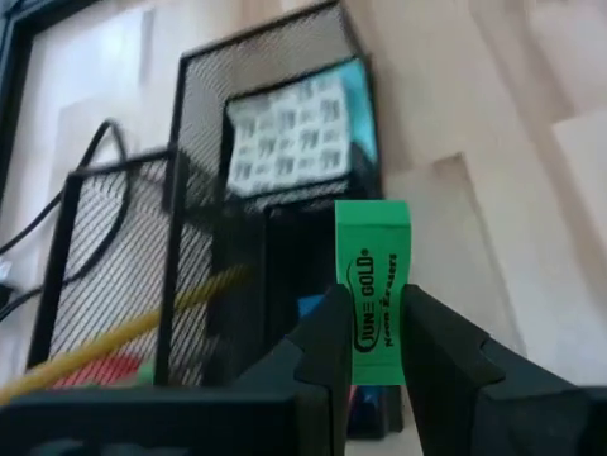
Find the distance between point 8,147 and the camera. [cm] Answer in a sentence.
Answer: Seen from the camera, point 8,147 lies at a depth of 37.4 centimetres.
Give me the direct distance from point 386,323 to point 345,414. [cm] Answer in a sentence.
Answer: Point 386,323 and point 345,414 are 2.4 centimetres apart.
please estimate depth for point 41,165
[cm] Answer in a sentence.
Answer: The camera sees point 41,165 at a depth of 35.1 centimetres.
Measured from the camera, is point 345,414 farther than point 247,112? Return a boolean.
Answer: False
